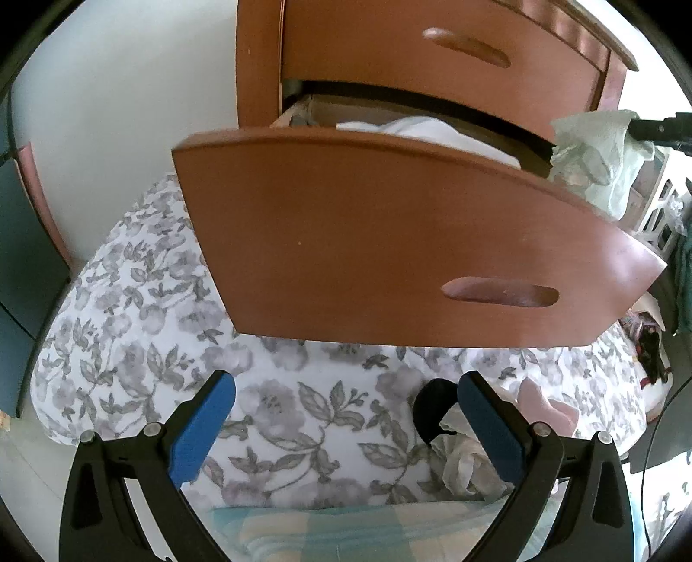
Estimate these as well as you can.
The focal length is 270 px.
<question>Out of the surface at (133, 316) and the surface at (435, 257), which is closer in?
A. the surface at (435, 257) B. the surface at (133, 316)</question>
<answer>A</answer>
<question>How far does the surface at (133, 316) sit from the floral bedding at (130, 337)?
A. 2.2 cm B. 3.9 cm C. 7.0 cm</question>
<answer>B</answer>
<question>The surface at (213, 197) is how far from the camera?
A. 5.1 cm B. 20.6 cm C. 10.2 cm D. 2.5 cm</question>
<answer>C</answer>
